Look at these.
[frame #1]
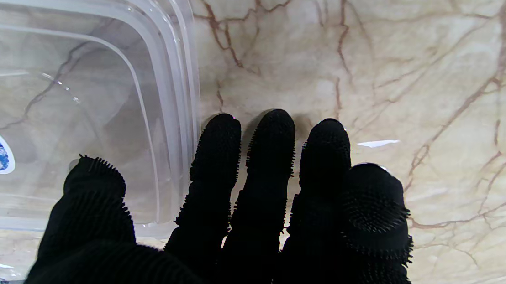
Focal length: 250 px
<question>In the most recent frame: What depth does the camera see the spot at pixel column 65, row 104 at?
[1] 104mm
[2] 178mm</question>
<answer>1</answer>
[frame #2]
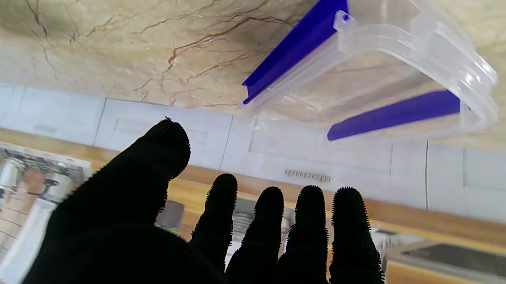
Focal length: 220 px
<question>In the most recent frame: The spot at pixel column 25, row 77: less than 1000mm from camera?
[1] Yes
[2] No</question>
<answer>1</answer>
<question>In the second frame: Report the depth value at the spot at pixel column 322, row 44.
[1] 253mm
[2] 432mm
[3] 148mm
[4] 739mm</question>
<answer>3</answer>
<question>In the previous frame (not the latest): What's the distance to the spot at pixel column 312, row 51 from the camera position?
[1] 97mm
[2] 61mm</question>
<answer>1</answer>
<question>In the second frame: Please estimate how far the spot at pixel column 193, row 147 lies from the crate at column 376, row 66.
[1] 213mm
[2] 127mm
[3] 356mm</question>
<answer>3</answer>
